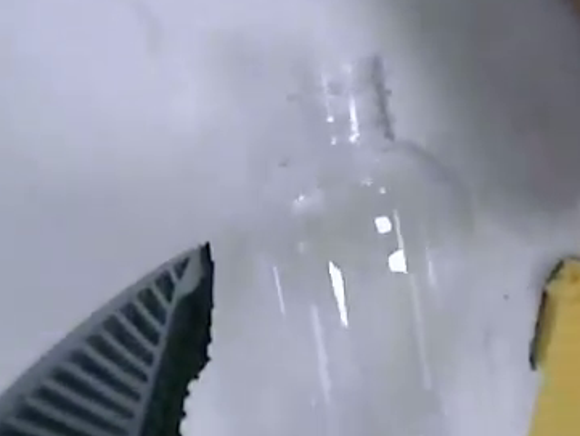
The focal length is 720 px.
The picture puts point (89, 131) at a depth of 16.6 centimetres.
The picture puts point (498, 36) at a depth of 15.1 centimetres.
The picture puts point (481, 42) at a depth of 15.1 centimetres.
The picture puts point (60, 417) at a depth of 9.1 centimetres.
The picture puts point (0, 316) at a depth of 17.6 centimetres.
